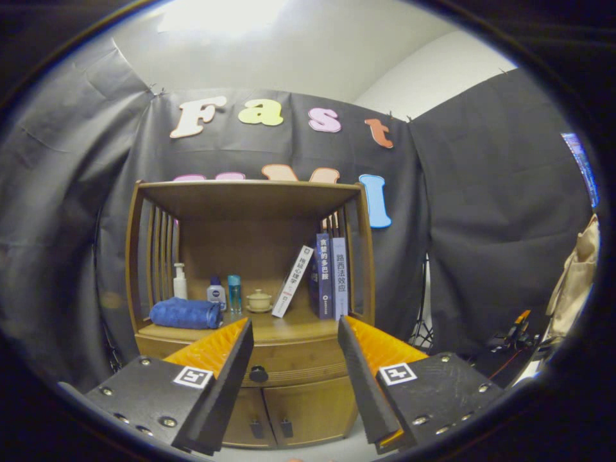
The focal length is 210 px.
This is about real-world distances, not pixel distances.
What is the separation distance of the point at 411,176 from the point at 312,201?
842mm

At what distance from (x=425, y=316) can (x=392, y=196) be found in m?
0.832

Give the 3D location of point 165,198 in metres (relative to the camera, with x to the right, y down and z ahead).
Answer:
(-0.373, -0.103, 0.456)

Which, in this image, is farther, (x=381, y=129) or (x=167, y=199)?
(x=381, y=129)

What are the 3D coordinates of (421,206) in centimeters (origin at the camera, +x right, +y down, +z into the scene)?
(66.4, -16.7, 109.9)

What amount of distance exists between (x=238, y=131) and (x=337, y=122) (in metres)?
0.598

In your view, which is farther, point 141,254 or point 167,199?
point 141,254

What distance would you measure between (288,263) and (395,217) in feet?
2.065

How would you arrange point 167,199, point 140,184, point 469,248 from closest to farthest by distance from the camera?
1. point 140,184
2. point 167,199
3. point 469,248

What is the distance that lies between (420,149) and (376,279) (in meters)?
1.036

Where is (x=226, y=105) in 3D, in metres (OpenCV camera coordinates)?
(-0.458, -0.852, 0.950)

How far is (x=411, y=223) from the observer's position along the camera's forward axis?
1027 mm

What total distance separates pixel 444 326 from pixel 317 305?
2.849ft

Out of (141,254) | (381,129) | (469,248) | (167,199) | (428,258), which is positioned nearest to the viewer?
(167,199)

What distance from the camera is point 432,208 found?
3.495ft

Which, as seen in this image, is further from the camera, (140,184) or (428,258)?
(428,258)

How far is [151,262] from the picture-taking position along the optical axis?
1.385 ft

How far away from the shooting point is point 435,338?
884 millimetres

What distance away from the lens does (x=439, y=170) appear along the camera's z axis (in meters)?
1.033

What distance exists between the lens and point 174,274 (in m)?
0.568

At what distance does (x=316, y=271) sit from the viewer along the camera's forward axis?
0.572 m

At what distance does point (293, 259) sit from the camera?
762 millimetres

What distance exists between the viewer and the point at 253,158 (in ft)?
3.014
